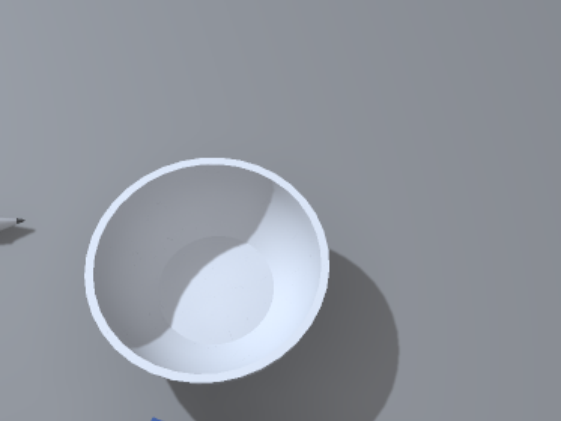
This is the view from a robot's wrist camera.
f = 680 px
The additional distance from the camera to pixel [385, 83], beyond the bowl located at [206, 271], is 5 cm.
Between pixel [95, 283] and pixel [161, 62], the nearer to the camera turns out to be pixel [95, 283].
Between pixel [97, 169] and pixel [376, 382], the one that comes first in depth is pixel [376, 382].
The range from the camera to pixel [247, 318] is 27 cm.
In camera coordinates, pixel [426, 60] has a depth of 33 cm.
